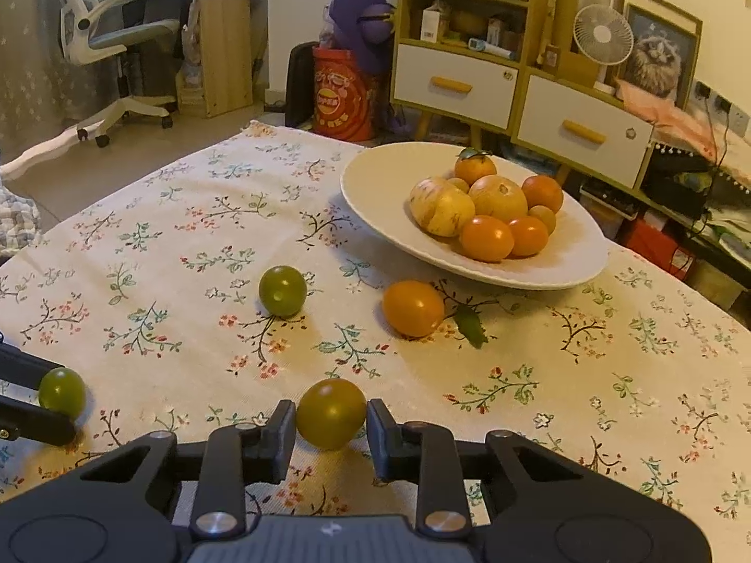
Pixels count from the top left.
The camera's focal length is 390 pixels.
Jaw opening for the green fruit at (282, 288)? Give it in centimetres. 2.7 centimetres
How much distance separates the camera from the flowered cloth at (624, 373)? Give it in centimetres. 19.4 centimetres
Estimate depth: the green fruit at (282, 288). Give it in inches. 8.4 inches
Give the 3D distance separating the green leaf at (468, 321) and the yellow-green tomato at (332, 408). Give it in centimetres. 12.0 centimetres
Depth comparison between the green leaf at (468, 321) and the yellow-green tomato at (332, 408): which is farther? the green leaf
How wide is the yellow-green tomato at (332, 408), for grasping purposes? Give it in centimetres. 2.6 centimetres
